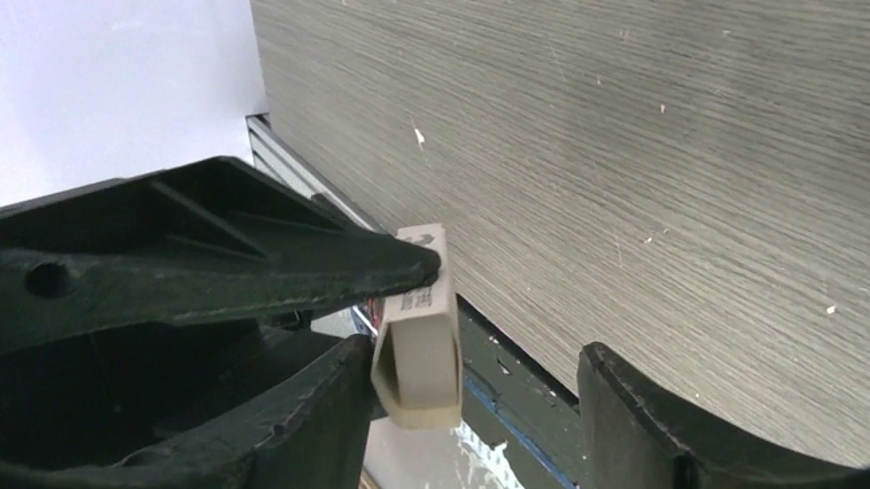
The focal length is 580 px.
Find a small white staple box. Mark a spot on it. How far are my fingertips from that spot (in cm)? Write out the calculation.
Where the fingertips would meet: pixel (474, 349), depth ≈ 14.9 cm
Small white staple box: pixel (416, 365), depth ≈ 12.9 cm
Forward = object depth − fingertip depth = 12.9 − 14.9 = -2.0 cm
Right of the fingertips ≈ -1.3 cm
Down from the fingertips ≈ 0.1 cm
Straight-line distance = √(forward² + right² + down²) = √((-2.0)² + (-1.3)² + 0.1²) = 2.4 cm
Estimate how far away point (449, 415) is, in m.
0.14
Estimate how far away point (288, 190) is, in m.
0.16
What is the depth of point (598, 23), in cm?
23.5
